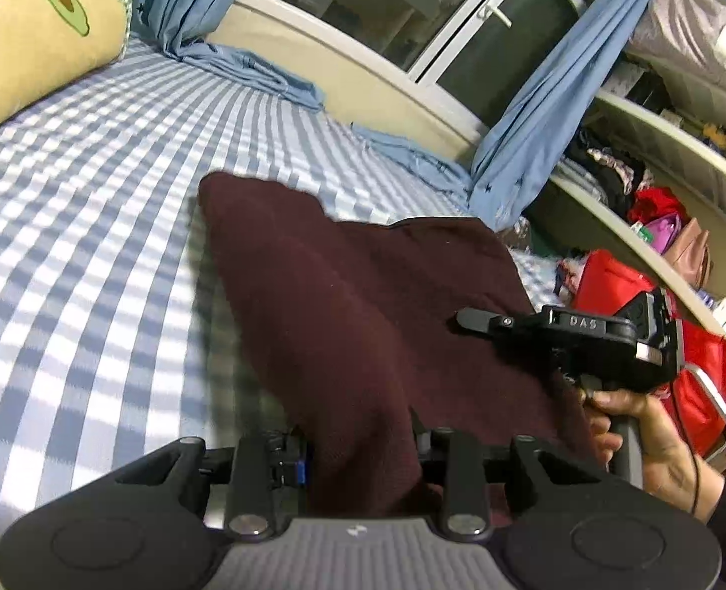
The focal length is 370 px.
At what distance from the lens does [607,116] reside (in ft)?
4.498

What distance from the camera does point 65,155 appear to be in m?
0.252

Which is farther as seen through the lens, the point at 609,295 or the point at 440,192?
the point at 440,192

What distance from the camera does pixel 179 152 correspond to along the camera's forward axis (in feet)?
1.266

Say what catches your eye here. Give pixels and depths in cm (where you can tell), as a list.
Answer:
- cloth [354,291]
- red bag [619,291]: 80.0 cm
- bed [80,221]: 21.1 cm

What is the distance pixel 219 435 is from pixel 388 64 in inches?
56.73

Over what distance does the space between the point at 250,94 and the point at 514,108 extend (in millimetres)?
1013

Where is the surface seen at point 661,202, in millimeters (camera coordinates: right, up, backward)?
(1121, 378, -1026)

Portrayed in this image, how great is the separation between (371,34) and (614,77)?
1.178m

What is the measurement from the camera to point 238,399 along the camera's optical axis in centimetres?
19.0

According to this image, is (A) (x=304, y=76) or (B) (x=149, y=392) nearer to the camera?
(B) (x=149, y=392)

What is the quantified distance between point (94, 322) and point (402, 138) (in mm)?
1384

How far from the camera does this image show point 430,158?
1.369 metres

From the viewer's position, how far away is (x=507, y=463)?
88 mm

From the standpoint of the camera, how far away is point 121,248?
219mm

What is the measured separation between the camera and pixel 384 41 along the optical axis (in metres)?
1.243

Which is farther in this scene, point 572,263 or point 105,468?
point 572,263

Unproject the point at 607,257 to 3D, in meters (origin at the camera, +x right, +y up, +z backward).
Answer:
(0.672, 0.117, -0.859)
